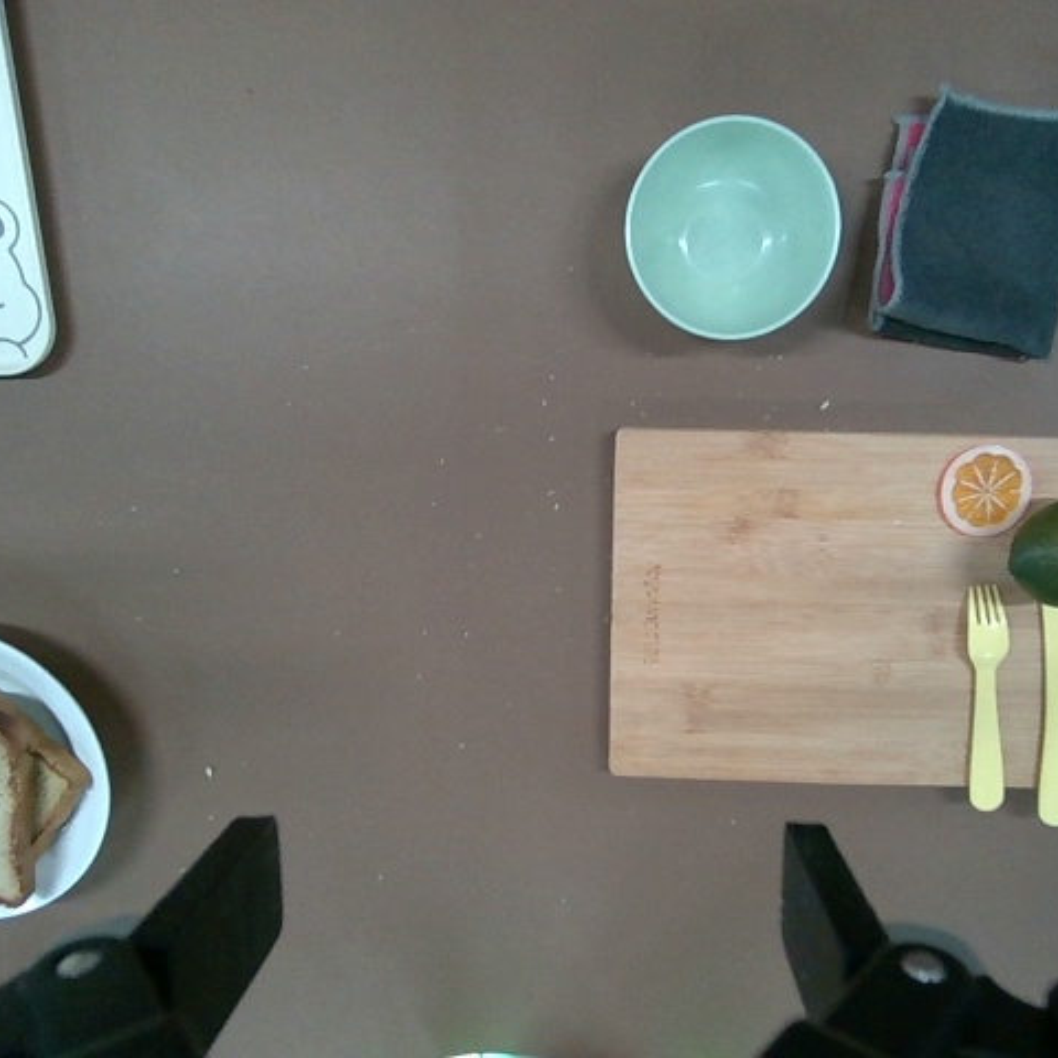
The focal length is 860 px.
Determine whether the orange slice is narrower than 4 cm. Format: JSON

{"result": false}

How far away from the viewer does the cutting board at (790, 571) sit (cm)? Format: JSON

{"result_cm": 55.3}

